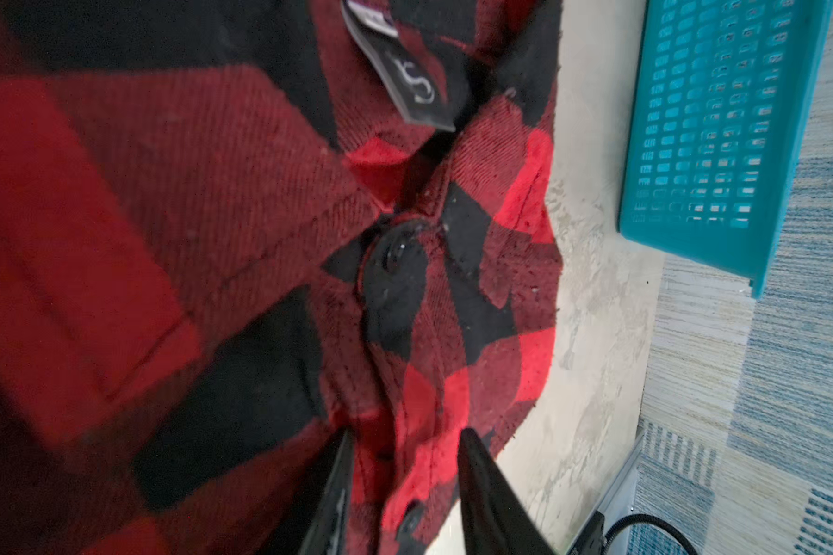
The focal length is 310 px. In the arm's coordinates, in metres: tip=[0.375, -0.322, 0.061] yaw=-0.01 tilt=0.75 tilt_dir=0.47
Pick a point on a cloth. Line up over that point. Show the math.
Cloth: at (267, 267)
Going straight down, the gripper lands at: (403, 447)
Error right in the picture ≈ -0.036 m
Error up in the picture ≈ 0.055 m
Picture right, in the arm's axes = (cos(yaw), sin(yaw)) = (cos(-0.01), sin(-0.01)) = (1.000, -0.010)
Picture up, in the arm's axes = (-sin(yaw), cos(yaw)) = (0.010, 1.000)
Move = error right × picture right + error up × picture up = -0.036 × (1.000, -0.010) + 0.055 × (0.010, 1.000) = (-0.035, 0.055) m
Target = tip + move = (0.375, -0.322) + (-0.035, 0.055) = (0.340, -0.267) m
Length of the move = √((-0.035)² + 0.055²) = 0.065 m
Lined up to begin with (within 0.02 m)? 0.065 ≥ 0.02, so no
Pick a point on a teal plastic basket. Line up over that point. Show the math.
Teal plastic basket: at (730, 60)
Going straight down, the gripper lands at: (403, 447)
Error right in the picture ≈ 0.291 m
Error up in the picture ≈ 0.174 m
Picture right, in the arm's axes = (cos(yaw), sin(yaw)) = (cos(-0.01), sin(-0.01)) = (1.000, -0.010)
Picture up, in the arm's axes = (-sin(yaw), cos(yaw)) = (0.010, 1.000)
Move = error right × picture right + error up × picture up = 0.291 × (1.000, -0.010) + 0.174 × (0.010, 1.000) = (0.293, 0.171) m
Target = tip + move = (0.375, -0.322) + (0.293, 0.171) = (0.668, -0.151) m
Length of the move = √(0.293² + 0.171²) = 0.339 m
Lined up to begin with (within 0.02 m)? 0.339 ≥ 0.02, so no
